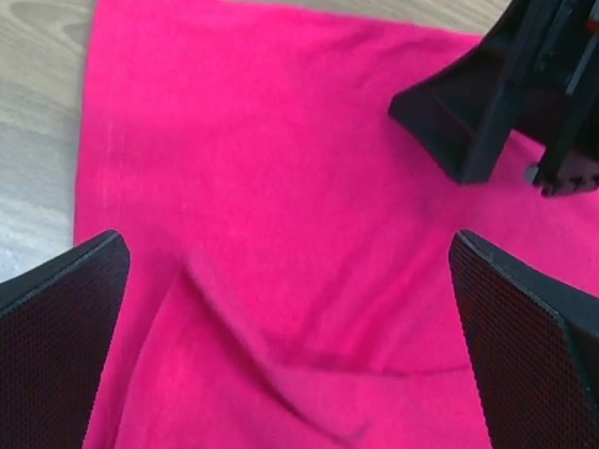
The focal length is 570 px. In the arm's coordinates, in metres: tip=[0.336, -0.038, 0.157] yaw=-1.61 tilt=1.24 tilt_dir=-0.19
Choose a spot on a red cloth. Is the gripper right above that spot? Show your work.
Red cloth: pixel (287, 375)
Going straight down, the gripper lands at: (181, 301)
Gap right in the picture ≈ 0.053 m
Gap up in the picture ≈ -0.033 m
Picture right, in the arm's axes = (cos(yaw), sin(yaw)) = (cos(-1.61), sin(-1.61)) = (-0.039, -0.999)
Picture up, in the arm's axes = (-sin(yaw), cos(yaw)) = (0.999, -0.039)
Move = gap right × picture right + gap up × picture up = 0.053 × (-0.039, -0.999) + (-0.033) × (0.999, -0.039) = (-0.035, -0.052) m
New position = tip + move = (0.336, -0.038) + (-0.035, -0.052) = (0.301, -0.090) m
Distance to move = √((-0.035)² + (-0.052)²) = 0.063 m
Lined up (within 0.02 m)? 0.063 ≥ 0.02, so no
